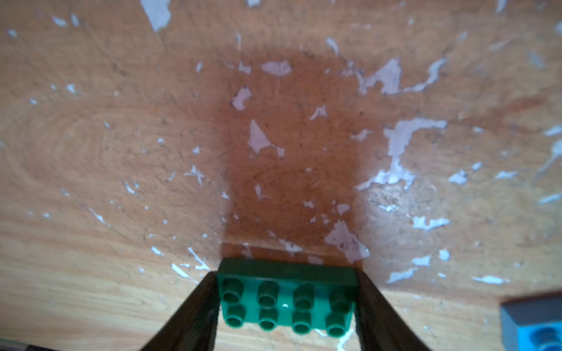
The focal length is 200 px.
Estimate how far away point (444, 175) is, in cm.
7.1
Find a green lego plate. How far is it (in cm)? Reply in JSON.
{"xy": [301, 296], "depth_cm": 8.5}
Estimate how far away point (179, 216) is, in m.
0.093
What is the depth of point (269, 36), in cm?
6.1
